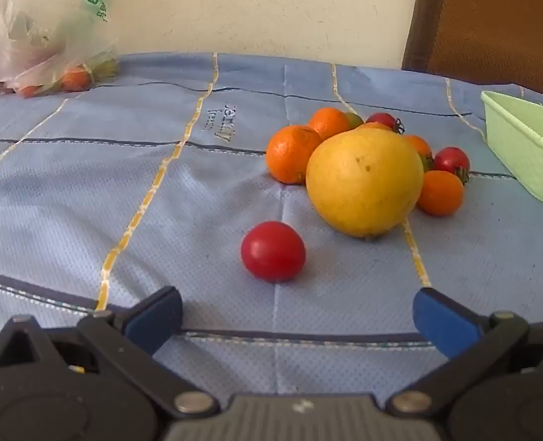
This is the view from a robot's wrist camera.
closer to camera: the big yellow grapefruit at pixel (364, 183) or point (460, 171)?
The big yellow grapefruit at pixel (364, 183)
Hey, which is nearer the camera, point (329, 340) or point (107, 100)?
Point (329, 340)
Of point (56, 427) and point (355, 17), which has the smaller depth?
Point (56, 427)
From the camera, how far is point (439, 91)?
43.1 centimeters
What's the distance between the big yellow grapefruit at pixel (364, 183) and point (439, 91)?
35.2 centimeters
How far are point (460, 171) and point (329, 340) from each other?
16.8 centimeters
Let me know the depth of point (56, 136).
27.5 centimeters
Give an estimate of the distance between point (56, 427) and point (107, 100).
36.4 centimeters
